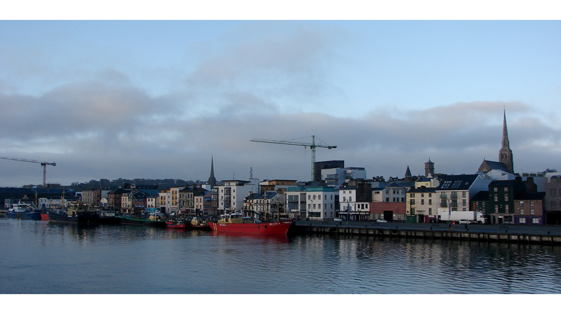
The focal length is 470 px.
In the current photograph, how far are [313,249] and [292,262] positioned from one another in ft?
37.5

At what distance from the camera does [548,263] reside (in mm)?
46969

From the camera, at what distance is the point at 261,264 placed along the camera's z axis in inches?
1893

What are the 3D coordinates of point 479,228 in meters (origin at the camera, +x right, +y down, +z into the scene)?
(31.40, 11.30, 74.12)

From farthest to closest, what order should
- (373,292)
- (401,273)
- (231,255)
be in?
(231,255) > (401,273) > (373,292)

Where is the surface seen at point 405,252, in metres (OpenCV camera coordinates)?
(14.96, 11.40, 56.06)

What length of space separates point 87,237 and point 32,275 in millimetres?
38548

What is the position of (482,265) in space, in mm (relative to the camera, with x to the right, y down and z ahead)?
(19905, 10673, 46375)

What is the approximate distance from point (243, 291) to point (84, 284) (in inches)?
535

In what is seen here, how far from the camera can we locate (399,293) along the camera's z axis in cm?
3478

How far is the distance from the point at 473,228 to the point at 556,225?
16.1 metres

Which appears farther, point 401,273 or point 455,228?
point 455,228

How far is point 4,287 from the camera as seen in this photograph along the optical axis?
3750 centimetres

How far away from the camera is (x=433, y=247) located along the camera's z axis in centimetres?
6056

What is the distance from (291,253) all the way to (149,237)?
3267 centimetres

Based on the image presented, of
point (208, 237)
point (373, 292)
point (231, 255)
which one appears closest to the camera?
point (373, 292)

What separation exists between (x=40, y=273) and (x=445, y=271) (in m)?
37.2

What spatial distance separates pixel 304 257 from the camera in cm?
5297

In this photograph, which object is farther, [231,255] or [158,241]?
[158,241]

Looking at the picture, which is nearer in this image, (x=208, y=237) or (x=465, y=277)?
(x=465, y=277)

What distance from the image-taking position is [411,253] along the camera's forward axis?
55406 mm

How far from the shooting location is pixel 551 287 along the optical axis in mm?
36156

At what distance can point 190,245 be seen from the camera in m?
67.1
